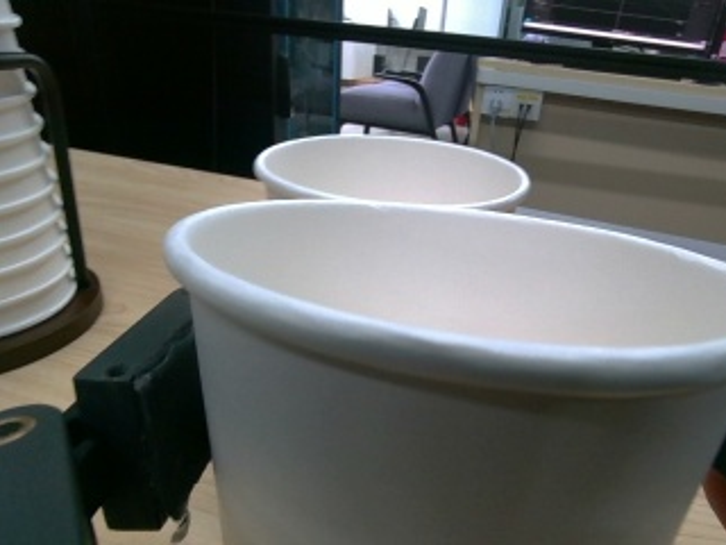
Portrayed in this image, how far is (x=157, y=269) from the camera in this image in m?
0.324

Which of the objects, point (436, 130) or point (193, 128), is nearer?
point (193, 128)

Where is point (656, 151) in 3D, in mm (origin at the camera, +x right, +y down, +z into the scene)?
(849, -352, 1351)

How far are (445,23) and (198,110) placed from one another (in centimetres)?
388.2

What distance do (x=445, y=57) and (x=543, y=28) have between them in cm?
174.5

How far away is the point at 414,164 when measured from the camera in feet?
0.641

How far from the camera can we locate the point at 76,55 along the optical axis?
4.483 ft

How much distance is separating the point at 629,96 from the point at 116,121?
1.452 metres

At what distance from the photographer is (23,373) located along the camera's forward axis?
9.01 inches

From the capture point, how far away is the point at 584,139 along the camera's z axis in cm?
140.7

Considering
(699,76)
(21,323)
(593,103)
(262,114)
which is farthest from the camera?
(262,114)

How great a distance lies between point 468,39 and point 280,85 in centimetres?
67.9

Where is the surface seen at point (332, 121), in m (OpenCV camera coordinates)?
(-0.122, -0.627, 2.064)

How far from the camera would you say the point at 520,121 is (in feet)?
4.702

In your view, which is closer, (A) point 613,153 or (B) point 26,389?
(B) point 26,389

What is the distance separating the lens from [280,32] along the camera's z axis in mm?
1188

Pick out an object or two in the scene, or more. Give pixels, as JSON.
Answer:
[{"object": "cup", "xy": [470, 375]}]

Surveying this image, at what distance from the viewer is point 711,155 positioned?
1307mm
